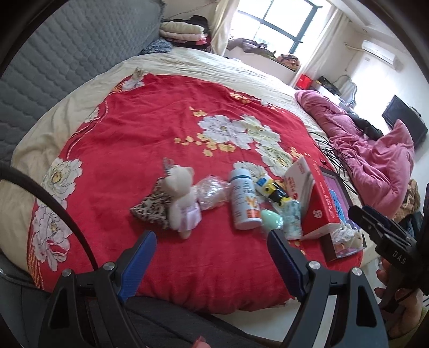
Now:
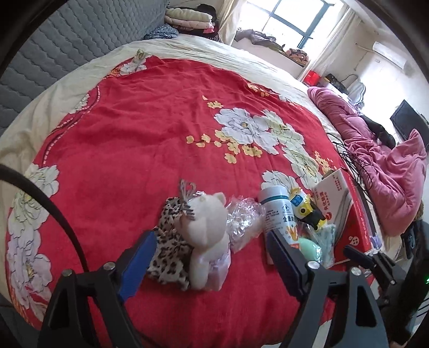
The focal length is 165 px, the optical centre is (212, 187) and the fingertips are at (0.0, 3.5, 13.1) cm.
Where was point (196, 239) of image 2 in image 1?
[169, 186]
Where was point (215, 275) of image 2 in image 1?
[185, 219]
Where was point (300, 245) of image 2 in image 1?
[262, 215]
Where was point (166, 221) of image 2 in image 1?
[157, 189]
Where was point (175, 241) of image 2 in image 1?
[162, 199]
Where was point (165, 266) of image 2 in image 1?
[153, 211]
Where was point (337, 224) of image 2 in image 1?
[302, 201]
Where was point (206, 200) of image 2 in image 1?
[178, 168]
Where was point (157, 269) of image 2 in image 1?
[148, 213]
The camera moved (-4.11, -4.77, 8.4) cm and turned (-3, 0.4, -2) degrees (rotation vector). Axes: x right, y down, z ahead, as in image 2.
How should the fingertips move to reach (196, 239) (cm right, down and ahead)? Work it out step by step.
Same point in image 1: (169, 186)
Lens distortion: small
Corrected for the turn = (169, 186) rotated by (3, -0.4, 2) degrees = (168, 176)
Parallax in y = 176 - 239 = -63 px
Pixels from centre = 176 - 187 = -11 px
Depth = (focal length * move down - pixels from centre * move ahead) / parallax = (165 * (-4.77) - (-11) * 8.4) / (-63) = (-787.05 - (-92.4)) / (-63) = -694.65 / (-63) = 11.0 cm
Right of the camera = (x - centre x) * depth / focal length = (196 - 212) * 11.0 / 165 = -1.1 cm
Down from the camera = (y - centre y) * depth / focal length = (239 - 187) * 11.0 / 165 = 3.5 cm
Offset = (right, down, depth) - fingertips = (-1.1, 3.5, 11.0) - (0.0, 3.5, 13.1) = (-1.1, 0.0, -2.1) cm
Between the fingers? yes
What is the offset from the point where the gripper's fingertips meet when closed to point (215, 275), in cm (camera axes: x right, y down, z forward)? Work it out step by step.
Same point in image 1: (185, 219)
Lens distortion: too large to triangulate
Estimated depth ≈ 13.2 cm
Right of the camera ≈ 0.2 cm
Down from the camera ≈ 7.9 cm
Offset = (right, down, depth) - fingertips = (0.2, 7.9, 13.2) - (0.0, 3.5, 13.1) = (0.2, 4.4, 0.1) cm
Between the fingers? no
